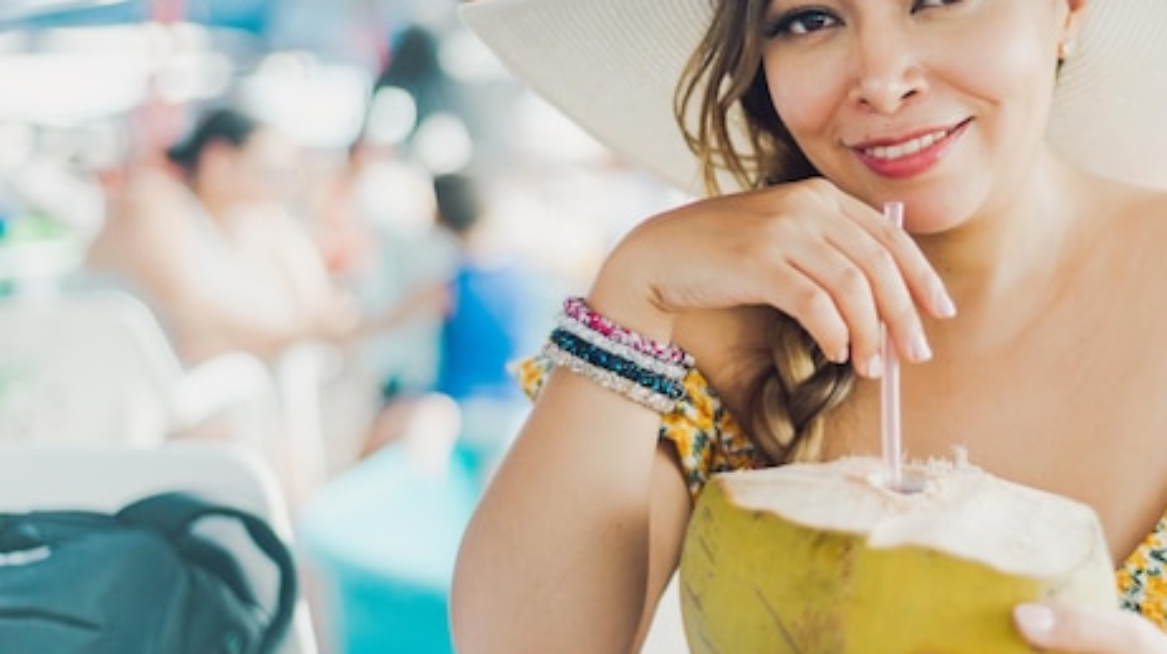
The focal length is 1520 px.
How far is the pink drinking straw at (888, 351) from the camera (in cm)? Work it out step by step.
Edges: (894, 201), (892, 488)
Physical span ≈ 16.5 cm
Apparent span = √((894 − 892)² + (488 − 201)²) = 287 px
Depth = focal length × physical span ÷ apparent span = 1520 × 16.5 ÷ 287 = 87.4 cm
